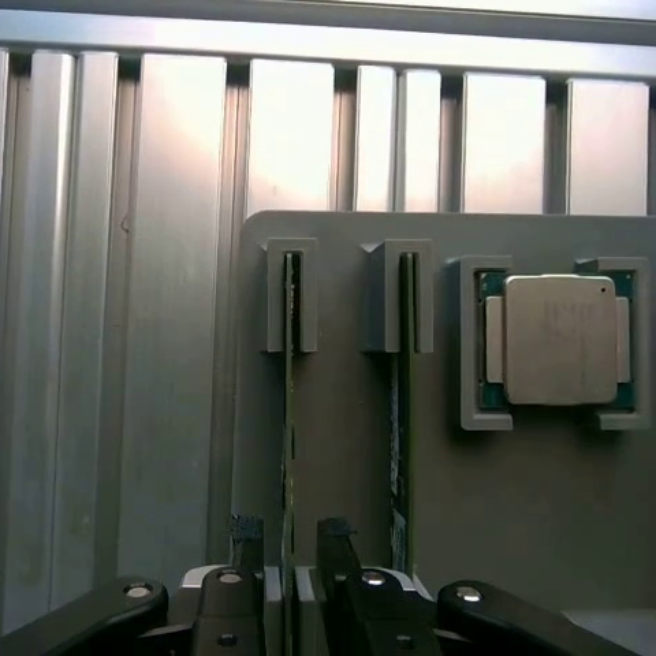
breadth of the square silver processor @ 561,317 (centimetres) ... 3.8
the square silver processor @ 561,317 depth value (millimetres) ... 176
